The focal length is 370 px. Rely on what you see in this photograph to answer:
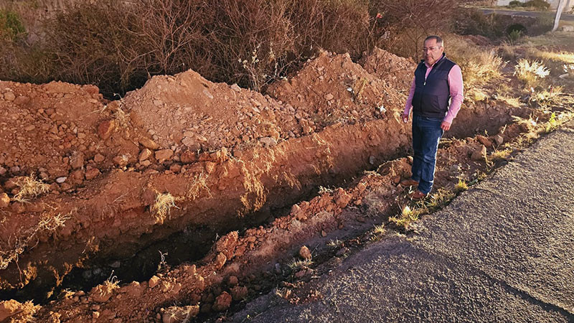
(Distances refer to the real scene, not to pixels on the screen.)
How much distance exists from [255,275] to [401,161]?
2.94 metres

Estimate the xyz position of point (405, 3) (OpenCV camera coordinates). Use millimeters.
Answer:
(2786, -3734, 8734)

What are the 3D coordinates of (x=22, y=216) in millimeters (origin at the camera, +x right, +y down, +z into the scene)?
(-2961, 615, 4145)

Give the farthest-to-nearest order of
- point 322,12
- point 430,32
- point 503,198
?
point 430,32, point 322,12, point 503,198

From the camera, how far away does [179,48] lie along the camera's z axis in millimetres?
6273

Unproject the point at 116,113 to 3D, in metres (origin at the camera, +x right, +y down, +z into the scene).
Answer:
(-2.36, -0.67, 5.13)

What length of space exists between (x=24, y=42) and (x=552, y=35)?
2265 cm

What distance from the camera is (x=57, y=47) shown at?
221 inches

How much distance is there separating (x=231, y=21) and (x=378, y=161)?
3.48 meters

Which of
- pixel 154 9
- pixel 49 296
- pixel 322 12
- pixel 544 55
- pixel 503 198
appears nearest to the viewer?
pixel 49 296

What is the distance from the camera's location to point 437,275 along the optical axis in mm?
3336

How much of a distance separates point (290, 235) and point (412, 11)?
6969 mm

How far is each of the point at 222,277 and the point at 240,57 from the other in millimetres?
4245

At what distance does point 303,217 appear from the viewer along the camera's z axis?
4.46 metres

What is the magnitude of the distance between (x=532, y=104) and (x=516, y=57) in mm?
5494

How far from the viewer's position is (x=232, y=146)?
5.41m

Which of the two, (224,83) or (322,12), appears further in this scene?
(322,12)

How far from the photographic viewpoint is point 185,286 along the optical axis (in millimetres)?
3572

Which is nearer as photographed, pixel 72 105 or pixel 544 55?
pixel 72 105

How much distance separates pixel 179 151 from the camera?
514 centimetres

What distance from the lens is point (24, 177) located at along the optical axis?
4.24m

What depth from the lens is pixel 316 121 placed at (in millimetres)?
6457

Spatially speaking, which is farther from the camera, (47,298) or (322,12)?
(322,12)
